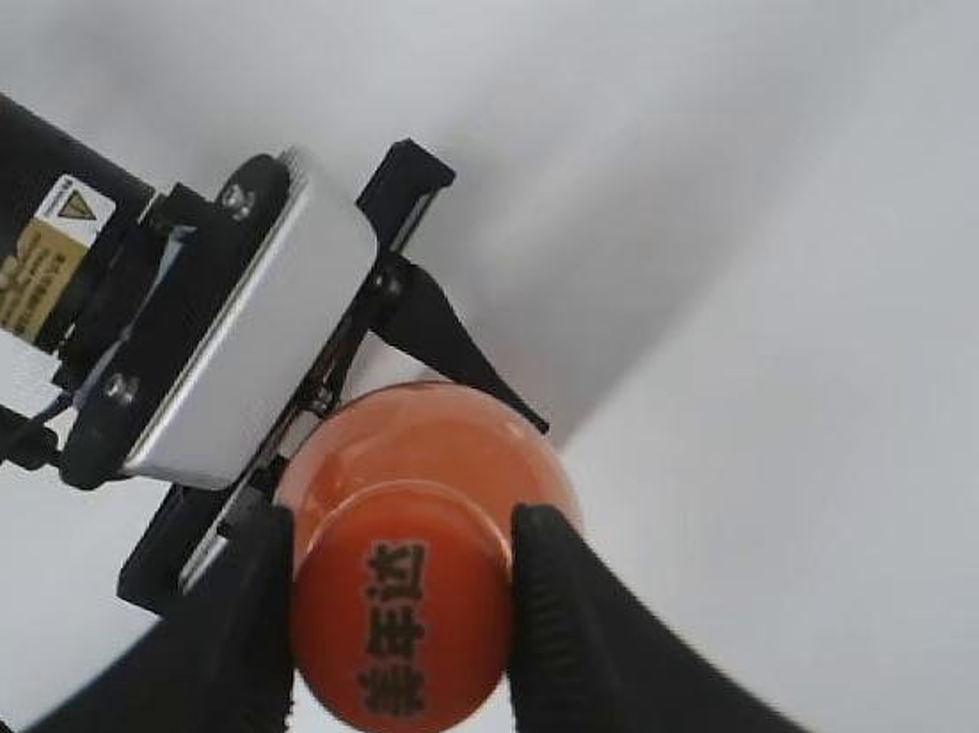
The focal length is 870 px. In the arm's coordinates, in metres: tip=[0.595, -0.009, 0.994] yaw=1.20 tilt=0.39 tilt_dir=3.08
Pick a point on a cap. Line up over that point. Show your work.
Cap: pixel (397, 622)
Going straight down, the gripper lands at: (405, 576)
Gap right in the picture ≈ 0.000 m
Gap up in the picture ≈ -0.002 m
Picture right, in the arm's axes = (cos(yaw), sin(yaw)) = (cos(1.20), sin(1.20)) = (0.362, 0.932)
Picture up, in the arm's axes = (-sin(yaw), cos(yaw)) = (-0.932, 0.362)
Move = gap right × picture right + gap up × picture up = 0.000 × (0.362, 0.932) + (-0.002) × (-0.932, 0.362) = (0.002, -0.001) m
New position = tip + move = (0.595, -0.009) + (0.002, -0.001) = (0.597, -0.010) m
Distance to move = √(0.002² + (-0.001)²) = 0.002 m
Lined up before the move (within 0.02 m)? 0.002 < 0.02, so yes
